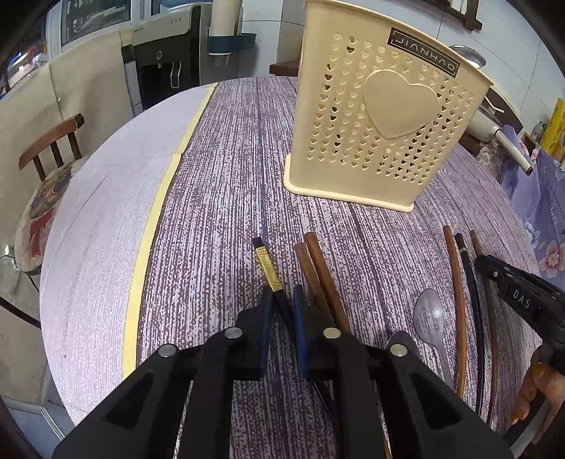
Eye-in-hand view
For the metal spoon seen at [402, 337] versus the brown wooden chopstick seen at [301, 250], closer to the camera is the metal spoon.
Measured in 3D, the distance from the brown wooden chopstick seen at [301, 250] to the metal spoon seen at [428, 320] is 10.3cm.
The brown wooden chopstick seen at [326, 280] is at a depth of 13.4cm.
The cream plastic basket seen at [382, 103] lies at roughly 10.9cm from the camera.
